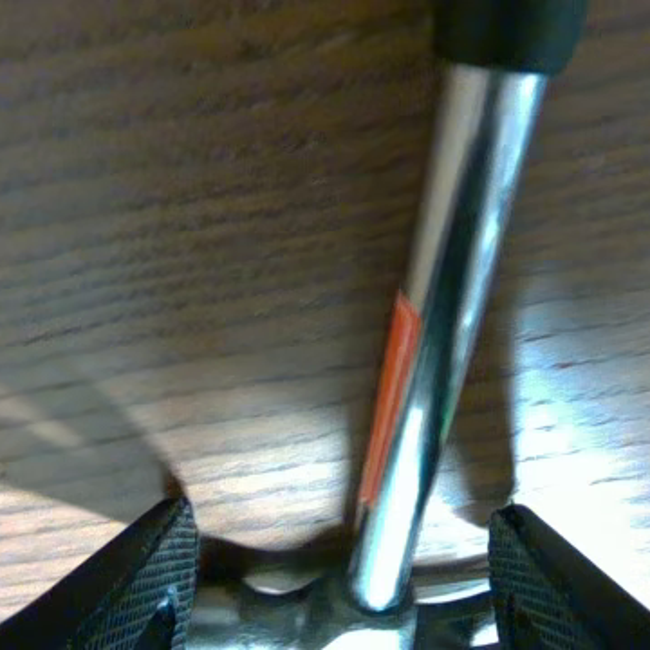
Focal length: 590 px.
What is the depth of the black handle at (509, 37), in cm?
5.3
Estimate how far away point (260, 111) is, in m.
0.062
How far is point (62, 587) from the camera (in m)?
0.064
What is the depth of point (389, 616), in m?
0.095
